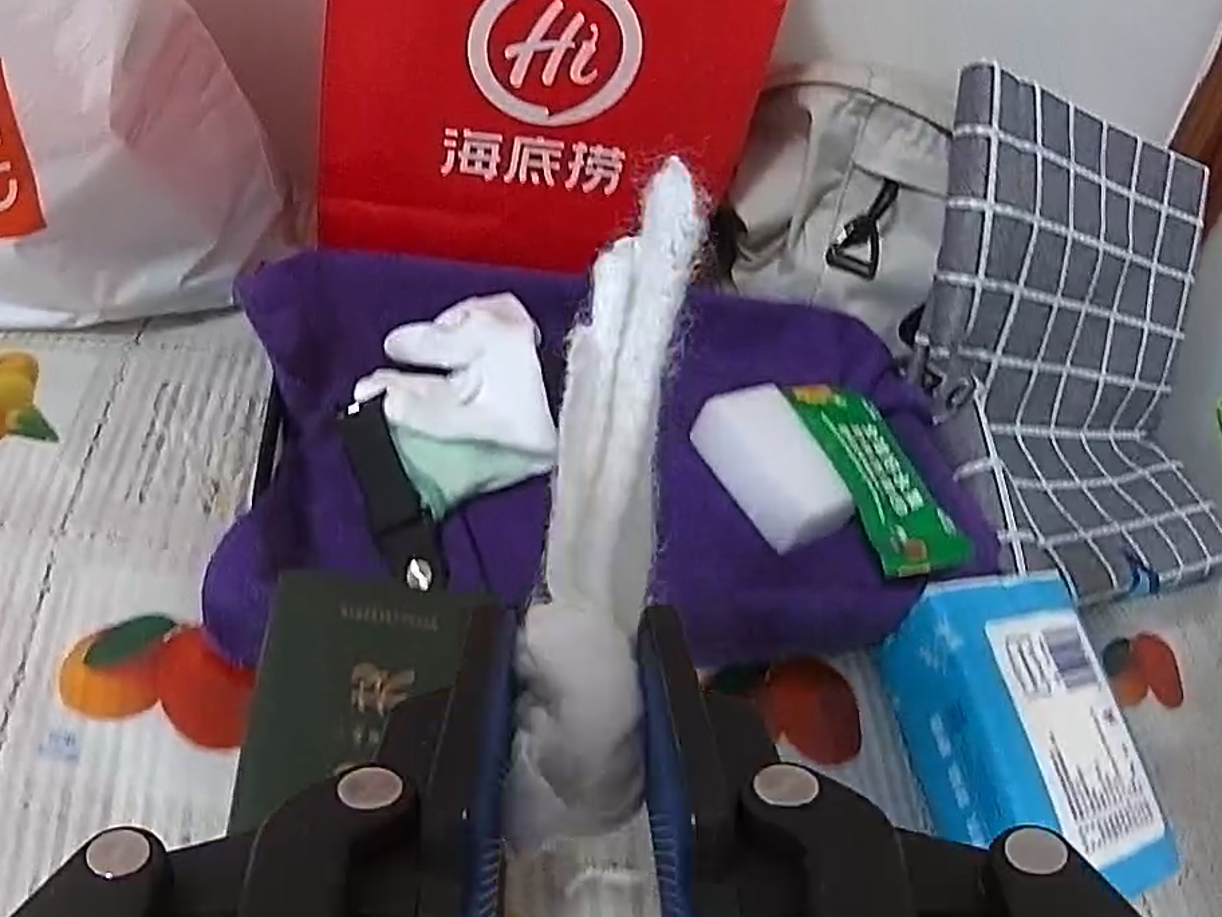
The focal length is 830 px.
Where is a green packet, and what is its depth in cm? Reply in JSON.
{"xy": [886, 487], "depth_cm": 37.5}
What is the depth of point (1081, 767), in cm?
26.0
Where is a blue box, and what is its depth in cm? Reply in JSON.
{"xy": [1024, 725], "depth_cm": 27.0}
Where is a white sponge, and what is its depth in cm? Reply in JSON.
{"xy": [772, 461], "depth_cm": 38.2}
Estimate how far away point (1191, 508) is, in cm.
45.2
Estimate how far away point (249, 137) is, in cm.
38.8
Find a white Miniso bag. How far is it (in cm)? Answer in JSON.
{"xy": [6, 28], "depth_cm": 23.8}
